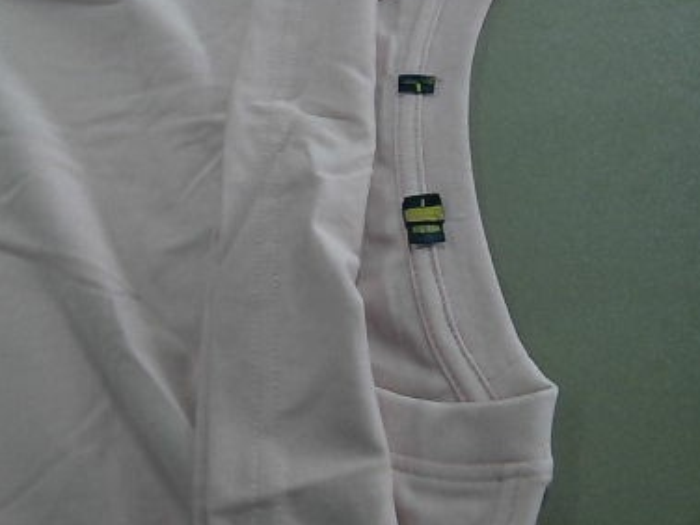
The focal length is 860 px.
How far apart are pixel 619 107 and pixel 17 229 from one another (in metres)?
0.198

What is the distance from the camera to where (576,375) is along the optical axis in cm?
23.8

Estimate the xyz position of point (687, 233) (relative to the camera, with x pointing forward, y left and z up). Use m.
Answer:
(0.249, -0.099, 0.008)

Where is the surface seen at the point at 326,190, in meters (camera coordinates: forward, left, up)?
(0.264, 0.007, 0.022)

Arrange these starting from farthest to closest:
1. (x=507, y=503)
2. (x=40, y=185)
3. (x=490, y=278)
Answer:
(x=40, y=185), (x=490, y=278), (x=507, y=503)

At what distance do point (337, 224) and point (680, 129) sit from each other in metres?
0.110

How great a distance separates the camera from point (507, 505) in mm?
226

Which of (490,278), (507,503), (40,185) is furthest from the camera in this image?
(40,185)

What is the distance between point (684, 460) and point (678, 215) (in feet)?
0.235

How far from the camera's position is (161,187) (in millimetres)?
283

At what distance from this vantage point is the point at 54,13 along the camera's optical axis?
12.64 inches

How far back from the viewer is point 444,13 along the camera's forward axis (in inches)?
11.49

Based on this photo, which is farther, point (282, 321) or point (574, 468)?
point (282, 321)

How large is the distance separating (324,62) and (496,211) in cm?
7.9

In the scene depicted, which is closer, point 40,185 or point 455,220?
point 455,220

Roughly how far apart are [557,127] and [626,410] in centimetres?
9.1

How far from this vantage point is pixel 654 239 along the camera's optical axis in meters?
0.250

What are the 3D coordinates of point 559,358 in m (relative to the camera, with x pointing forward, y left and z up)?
(0.241, -0.059, -0.027)

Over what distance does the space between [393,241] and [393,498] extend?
0.076 m

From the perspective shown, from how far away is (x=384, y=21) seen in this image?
0.971 feet

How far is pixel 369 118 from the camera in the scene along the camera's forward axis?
27.8cm

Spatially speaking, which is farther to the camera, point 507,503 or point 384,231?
point 384,231

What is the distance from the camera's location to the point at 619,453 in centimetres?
22.8
